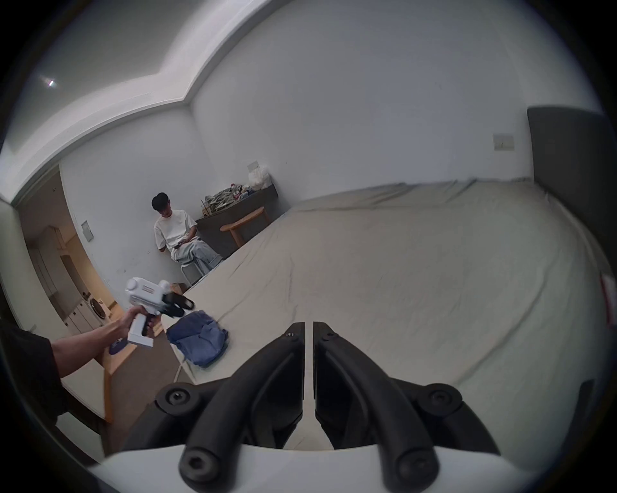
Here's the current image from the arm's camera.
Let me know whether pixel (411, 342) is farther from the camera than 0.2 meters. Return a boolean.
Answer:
True
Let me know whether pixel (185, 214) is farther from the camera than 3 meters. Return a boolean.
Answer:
False
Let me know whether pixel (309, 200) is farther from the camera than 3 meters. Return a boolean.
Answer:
False
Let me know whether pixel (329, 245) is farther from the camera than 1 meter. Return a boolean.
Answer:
False
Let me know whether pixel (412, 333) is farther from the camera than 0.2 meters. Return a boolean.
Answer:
True
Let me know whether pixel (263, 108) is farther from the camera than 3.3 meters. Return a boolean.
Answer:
False
